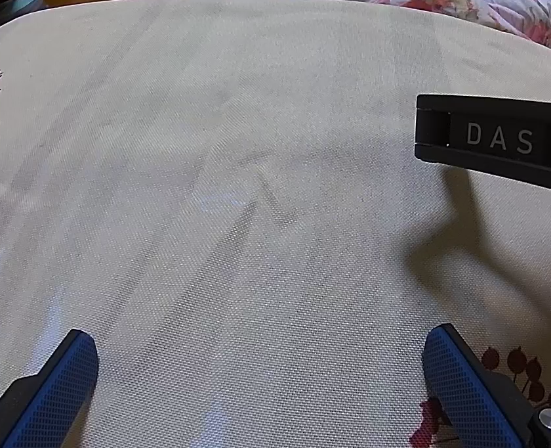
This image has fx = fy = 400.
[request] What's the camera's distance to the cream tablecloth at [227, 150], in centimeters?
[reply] 15.5 cm
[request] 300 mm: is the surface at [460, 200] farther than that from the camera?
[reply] Nope
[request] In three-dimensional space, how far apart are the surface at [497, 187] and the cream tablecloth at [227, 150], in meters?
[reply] 0.112 m
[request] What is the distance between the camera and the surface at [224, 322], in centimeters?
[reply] 11.5 cm
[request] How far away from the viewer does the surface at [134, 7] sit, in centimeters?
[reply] 23.9 cm
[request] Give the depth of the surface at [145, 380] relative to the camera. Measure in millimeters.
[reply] 103 mm
